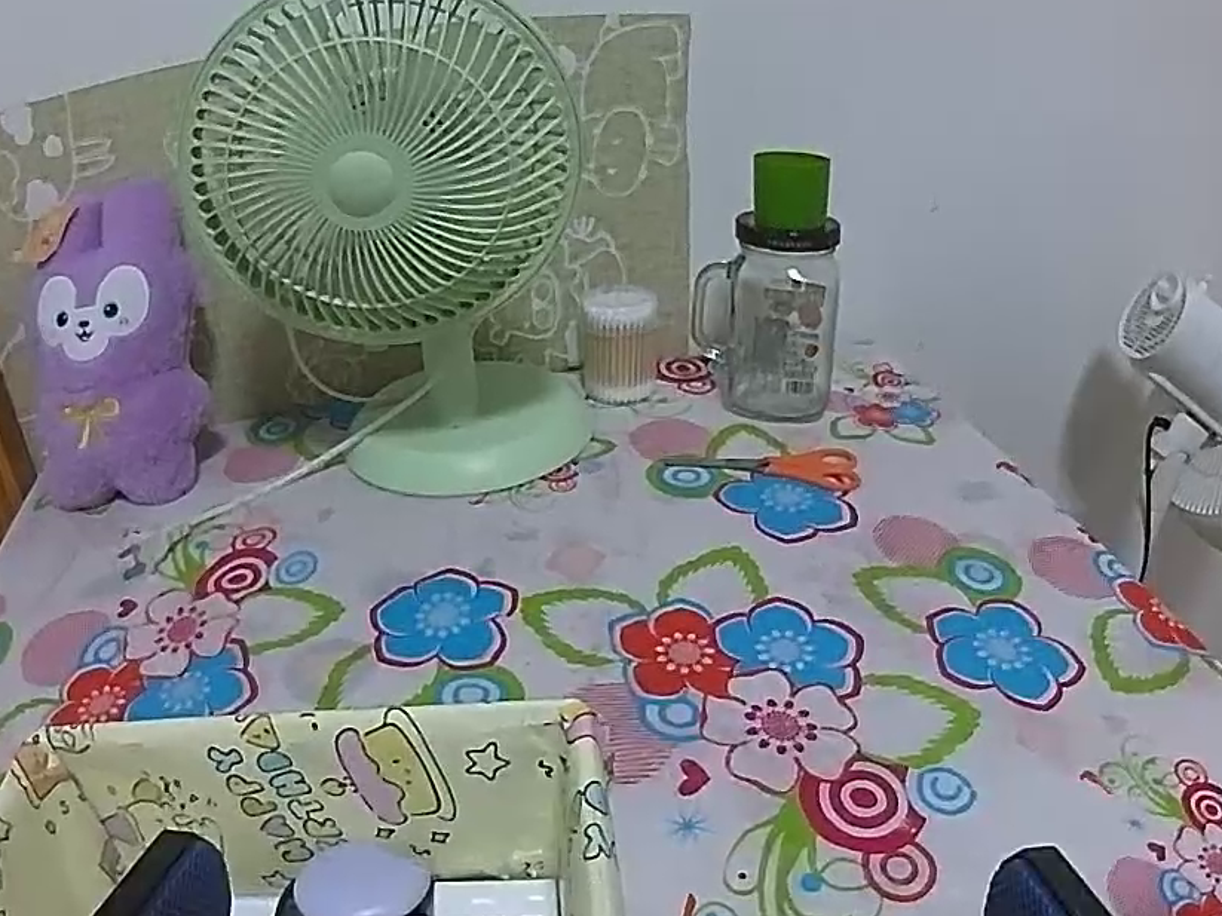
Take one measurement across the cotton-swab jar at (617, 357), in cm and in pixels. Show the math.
Real size: about 8.6 cm
Opposite edges: (616, 404), (619, 289)
Size in the image = sqrt((619 - 616)^2 + (404 - 289)^2) = 115 px
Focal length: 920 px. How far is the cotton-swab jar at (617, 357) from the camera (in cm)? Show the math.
Distance from the camera = focal length * real size / size in the image = 920 * 8.6 / 115 = 68.8 cm
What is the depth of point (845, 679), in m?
0.42
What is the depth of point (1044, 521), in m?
0.53
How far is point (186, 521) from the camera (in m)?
0.56
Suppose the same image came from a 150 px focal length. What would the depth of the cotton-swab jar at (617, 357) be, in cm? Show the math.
Distance from the camera = focal length * real size / size in the image = 150 * 8.6 / 115 = 11.2 cm
